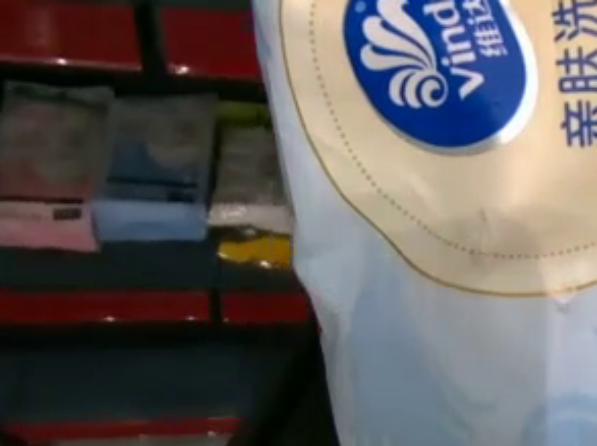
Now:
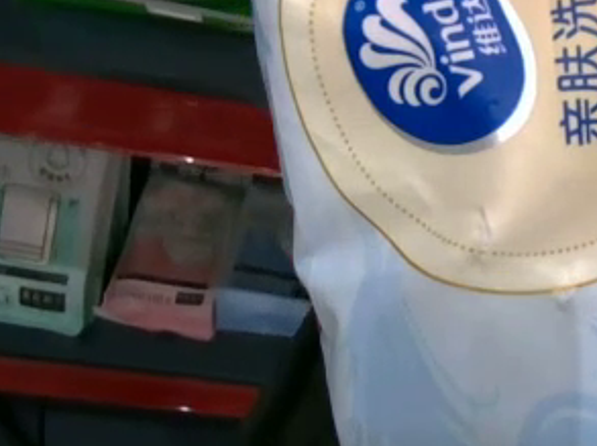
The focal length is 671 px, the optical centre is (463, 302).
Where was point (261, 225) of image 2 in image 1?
[130, 137]
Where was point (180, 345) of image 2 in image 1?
[66, 259]
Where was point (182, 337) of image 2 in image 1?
[66, 251]
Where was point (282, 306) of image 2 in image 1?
[163, 212]
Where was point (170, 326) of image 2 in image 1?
[52, 242]
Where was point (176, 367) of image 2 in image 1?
[65, 280]
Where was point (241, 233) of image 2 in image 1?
[109, 146]
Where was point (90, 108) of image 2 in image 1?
out of view
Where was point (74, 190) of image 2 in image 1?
out of view
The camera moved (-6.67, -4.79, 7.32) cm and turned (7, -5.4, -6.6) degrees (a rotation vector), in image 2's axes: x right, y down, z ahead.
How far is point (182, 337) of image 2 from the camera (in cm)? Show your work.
Match in image 1: (66, 251)
Lens distortion: small
Corrected for the turn = (66, 251) rotated by (-7, 5.4, 6.6) degrees = (152, 294)
Shift in y = 294 − 337 = -43 px
Pixels from centre = 294 − 302 = -8 px
Depth = (focal length × move down − pixels from centre × move ahead) ÷ shift = (671 × (-4.79) − (-8) × 7.32) ÷ (-43) = (-3214.09 − (-58.56)) ÷ (-43) = -3155.53 ÷ (-43) = 73.4 cm
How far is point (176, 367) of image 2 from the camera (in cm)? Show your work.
Match in image 1: (65, 280)
Lens distortion: small
Corrected for the turn = (65, 280) rotated by (-7, 5.4, 6.6) degrees = (147, 321)
Shift in y = 321 − 367 = -46 px
Pixels from centre = 321 − 302 = 19 px
Depth = (focal length × move down − pixels from centre × move ahead) ÷ shift = (671 × (-4.79) − 19 × 7.32) ÷ (-46) = (-3214.09 − 139.08) ÷ (-46) = -3353.17 ÷ (-46) = 72.9 cm
